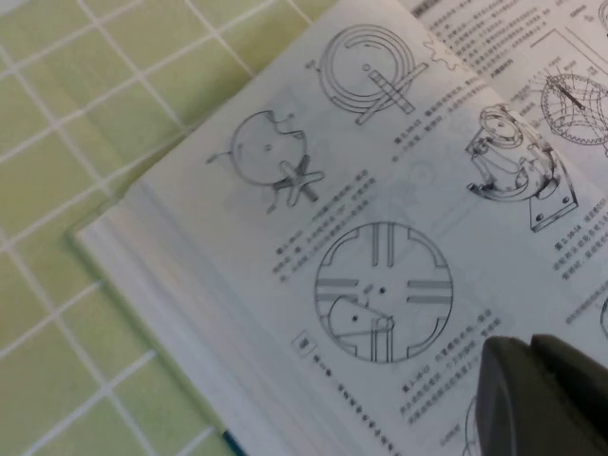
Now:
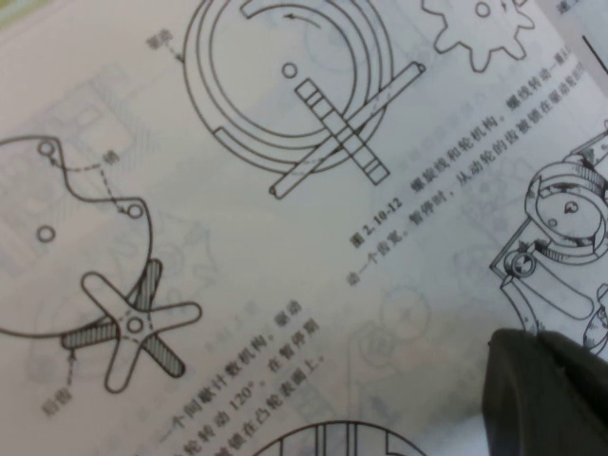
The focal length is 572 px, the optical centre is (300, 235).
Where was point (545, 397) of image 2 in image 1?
on the gripper
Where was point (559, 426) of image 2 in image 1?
on the gripper
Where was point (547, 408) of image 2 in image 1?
on the gripper
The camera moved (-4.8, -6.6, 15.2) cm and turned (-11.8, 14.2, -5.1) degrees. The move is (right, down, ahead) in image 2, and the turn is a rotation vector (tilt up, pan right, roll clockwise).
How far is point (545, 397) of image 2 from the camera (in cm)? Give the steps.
Match in image 1: it moves with the camera, so can't triangulate
Depth by eye ≈ 8.8 cm
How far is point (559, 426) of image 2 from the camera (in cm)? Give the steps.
Match in image 1: it moves with the camera, so can't triangulate
Depth by eye ≈ 8.1 cm
